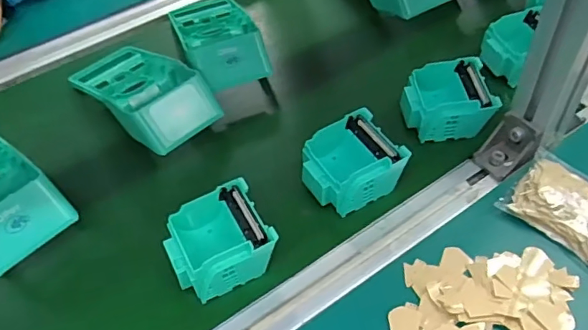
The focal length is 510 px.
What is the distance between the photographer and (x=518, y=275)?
1.248 feet

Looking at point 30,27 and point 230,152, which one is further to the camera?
point 30,27

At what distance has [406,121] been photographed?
19.74 inches

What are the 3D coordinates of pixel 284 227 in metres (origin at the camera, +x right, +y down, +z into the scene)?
(-0.008, 0.056, 0.452)

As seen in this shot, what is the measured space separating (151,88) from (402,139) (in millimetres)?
262

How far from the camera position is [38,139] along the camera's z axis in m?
0.533

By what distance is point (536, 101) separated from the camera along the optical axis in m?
0.420

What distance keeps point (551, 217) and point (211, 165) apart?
315 millimetres

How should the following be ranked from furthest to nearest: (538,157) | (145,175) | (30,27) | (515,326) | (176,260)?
(30,27) → (145,175) → (538,157) → (176,260) → (515,326)

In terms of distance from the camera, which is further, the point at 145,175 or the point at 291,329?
the point at 145,175

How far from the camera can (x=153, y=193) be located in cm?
48.4

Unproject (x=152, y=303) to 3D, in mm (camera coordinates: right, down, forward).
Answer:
(-119, 119, 432)

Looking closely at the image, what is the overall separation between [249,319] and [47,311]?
0.553 ft

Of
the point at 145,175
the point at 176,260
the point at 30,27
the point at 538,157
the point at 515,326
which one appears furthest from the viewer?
the point at 30,27

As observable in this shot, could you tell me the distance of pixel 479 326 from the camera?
0.357 m

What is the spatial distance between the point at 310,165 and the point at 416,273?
0.130 meters

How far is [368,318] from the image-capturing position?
14.74 inches

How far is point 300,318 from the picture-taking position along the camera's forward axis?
38.0 centimetres

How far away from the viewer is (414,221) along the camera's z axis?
42.3 cm

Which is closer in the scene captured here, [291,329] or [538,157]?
[291,329]

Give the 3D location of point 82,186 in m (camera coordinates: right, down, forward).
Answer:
(-0.194, 0.021, 0.482)

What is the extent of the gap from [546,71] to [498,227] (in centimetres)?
13.2

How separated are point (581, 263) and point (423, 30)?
343mm
